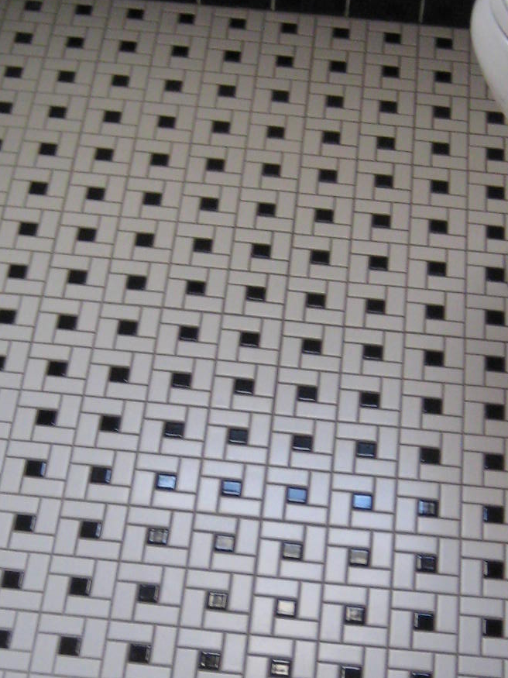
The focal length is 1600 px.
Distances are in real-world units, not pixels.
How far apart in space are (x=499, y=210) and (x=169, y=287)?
43 centimetres

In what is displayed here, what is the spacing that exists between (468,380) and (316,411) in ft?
0.60

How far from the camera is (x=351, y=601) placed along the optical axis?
1.61 meters

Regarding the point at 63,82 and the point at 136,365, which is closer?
the point at 136,365

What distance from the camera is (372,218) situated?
199 centimetres

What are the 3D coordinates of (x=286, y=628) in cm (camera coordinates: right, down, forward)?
(3, 29, 159)

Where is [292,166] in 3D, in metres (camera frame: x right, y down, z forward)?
(0.05, -0.22, 2.04)

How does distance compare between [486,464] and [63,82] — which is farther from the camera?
[63,82]

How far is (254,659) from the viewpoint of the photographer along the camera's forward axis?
156cm

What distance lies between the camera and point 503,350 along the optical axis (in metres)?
1.85

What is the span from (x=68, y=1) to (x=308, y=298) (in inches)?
25.3

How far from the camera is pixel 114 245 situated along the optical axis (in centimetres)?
194

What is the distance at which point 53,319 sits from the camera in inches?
73.0

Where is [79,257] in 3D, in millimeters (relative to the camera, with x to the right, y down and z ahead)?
(-209, -97, 1922)

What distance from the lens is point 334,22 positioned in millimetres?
2247

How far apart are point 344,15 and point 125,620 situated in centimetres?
102

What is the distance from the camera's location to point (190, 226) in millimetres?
1964

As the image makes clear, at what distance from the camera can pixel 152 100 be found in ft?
6.95

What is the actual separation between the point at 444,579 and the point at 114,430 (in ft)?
1.29

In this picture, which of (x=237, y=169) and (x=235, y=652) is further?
(x=237, y=169)

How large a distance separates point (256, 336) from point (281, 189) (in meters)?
0.25
